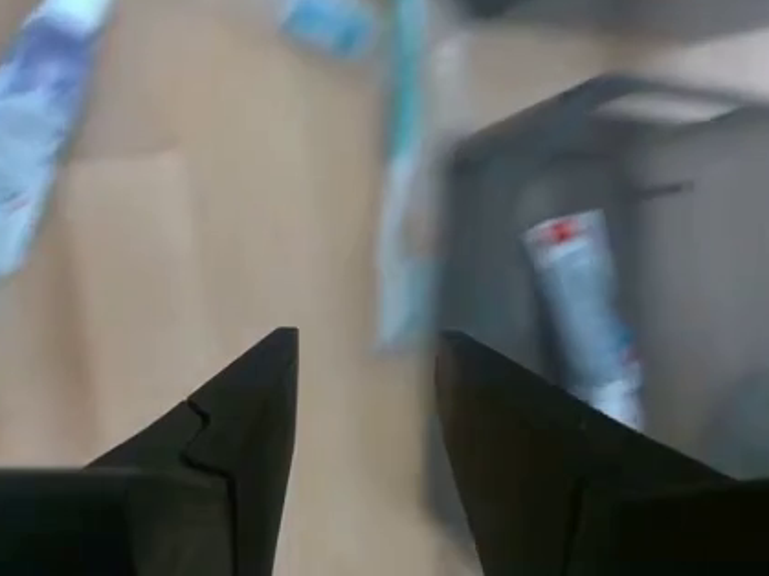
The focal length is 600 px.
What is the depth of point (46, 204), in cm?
20.0
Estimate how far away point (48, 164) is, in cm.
19.2
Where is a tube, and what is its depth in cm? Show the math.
Pixel: (584, 312)
Edges: (546, 334), (621, 317)
Span in pixels = √((621 - 546)² + (334 - 317)²) = 77 px
Physical span ≈ 3.3 cm
Depth = focal length × physical span / span in pixels = 600 × 3.3 / 77 = 25.7 cm
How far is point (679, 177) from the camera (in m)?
0.279
